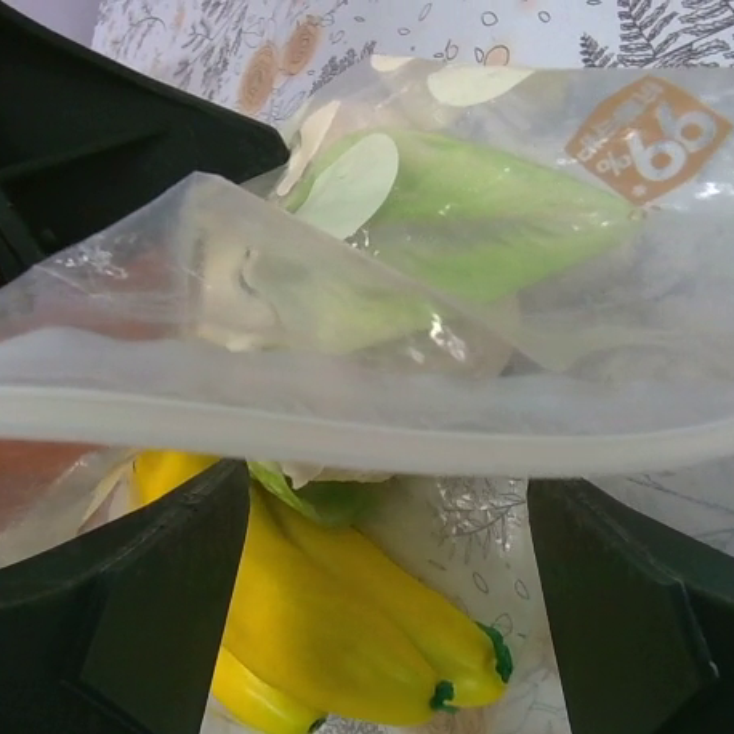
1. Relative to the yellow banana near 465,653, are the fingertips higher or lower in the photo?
In the photo, the fingertips appear higher than the yellow banana near 465,653.
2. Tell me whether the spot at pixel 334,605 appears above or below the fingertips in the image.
The spot at pixel 334,605 appears below the fingertips in the image.
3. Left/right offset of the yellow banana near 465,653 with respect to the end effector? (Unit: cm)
2.1 centimetres right to line up with the yellow banana near 465,653.
